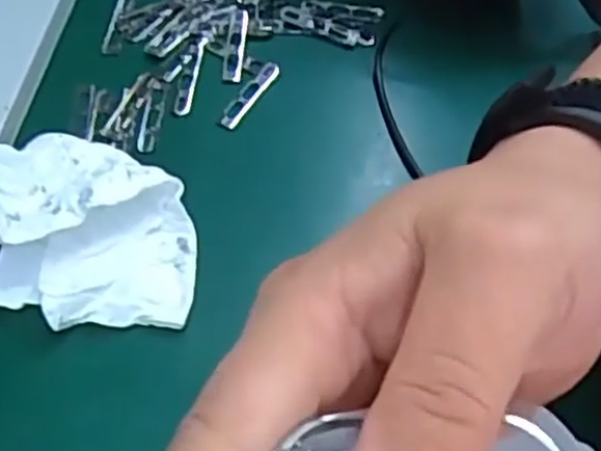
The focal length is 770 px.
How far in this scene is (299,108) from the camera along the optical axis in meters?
0.376

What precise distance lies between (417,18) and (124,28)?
0.500 ft

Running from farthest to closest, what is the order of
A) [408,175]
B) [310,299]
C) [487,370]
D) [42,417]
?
[408,175], [42,417], [310,299], [487,370]

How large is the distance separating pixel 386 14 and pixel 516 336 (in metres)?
0.300

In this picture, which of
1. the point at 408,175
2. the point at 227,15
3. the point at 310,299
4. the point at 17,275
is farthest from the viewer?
the point at 227,15

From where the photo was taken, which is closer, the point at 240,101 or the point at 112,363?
the point at 112,363

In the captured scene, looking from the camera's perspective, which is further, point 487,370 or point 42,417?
point 42,417

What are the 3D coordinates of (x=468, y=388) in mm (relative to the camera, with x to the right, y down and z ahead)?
(28, 27, 127)

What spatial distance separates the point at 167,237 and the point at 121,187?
0.029m

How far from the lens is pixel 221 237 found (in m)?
0.331

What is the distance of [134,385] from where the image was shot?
0.291m

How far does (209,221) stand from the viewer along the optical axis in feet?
1.091

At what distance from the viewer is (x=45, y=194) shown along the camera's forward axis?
0.338m

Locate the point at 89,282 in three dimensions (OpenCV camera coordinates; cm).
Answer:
(-8.6, 2.3, 31.2)

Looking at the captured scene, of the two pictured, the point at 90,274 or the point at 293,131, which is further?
the point at 293,131

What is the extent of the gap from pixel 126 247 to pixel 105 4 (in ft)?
0.567

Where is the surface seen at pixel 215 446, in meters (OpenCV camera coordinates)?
(-0.014, 0.037, 0.127)

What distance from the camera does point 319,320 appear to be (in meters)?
0.146

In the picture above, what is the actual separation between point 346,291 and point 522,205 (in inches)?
1.45

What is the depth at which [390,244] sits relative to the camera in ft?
0.490

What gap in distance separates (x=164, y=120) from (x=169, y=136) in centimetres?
1.0

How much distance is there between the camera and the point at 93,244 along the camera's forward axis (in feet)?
1.062

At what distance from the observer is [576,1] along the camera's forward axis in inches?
14.59
